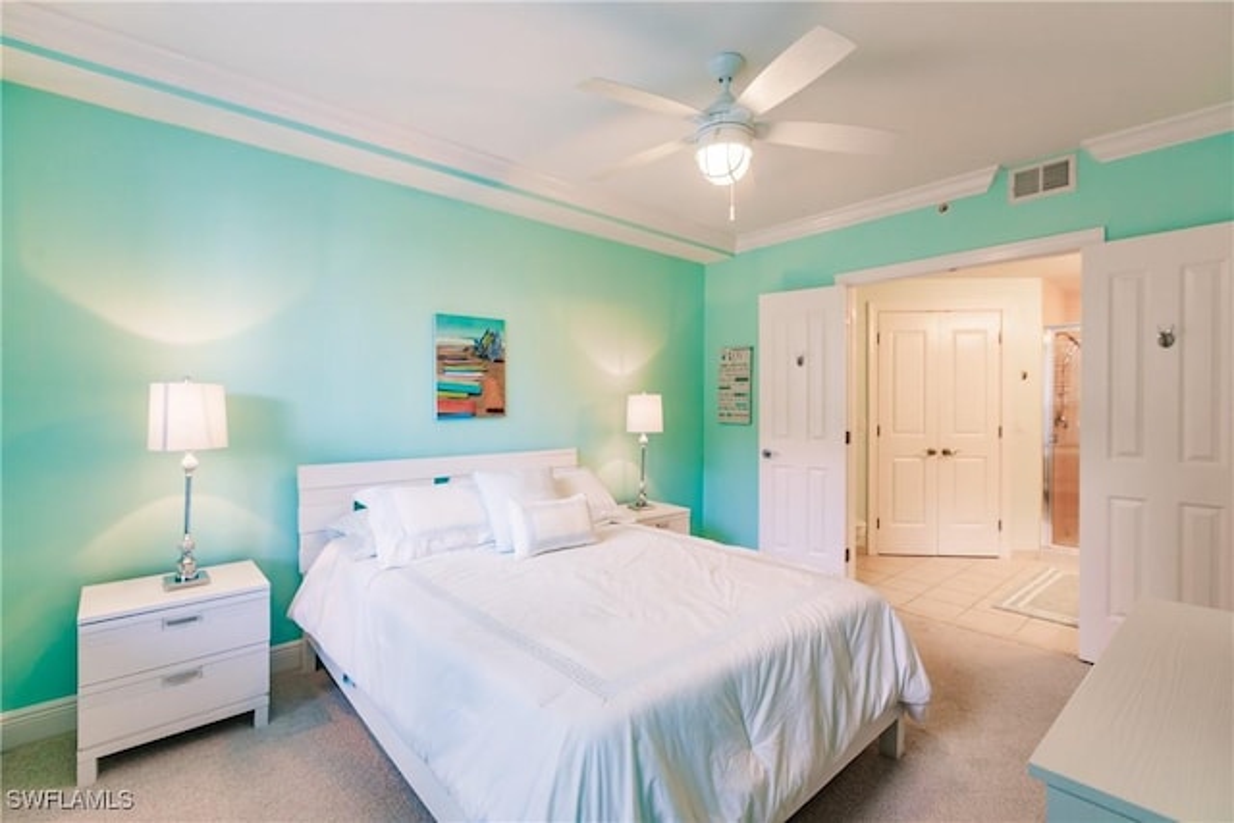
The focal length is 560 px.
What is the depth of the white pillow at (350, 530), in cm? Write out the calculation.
Edge pixels: (327, 529), (371, 529)
Actual size: about 20.2 cm
Size in the image = 371 - 327 = 44 px
Distance from the camera = focal length * actual size / size in the image = 560 * 20.2 / 44 = 257.1 cm
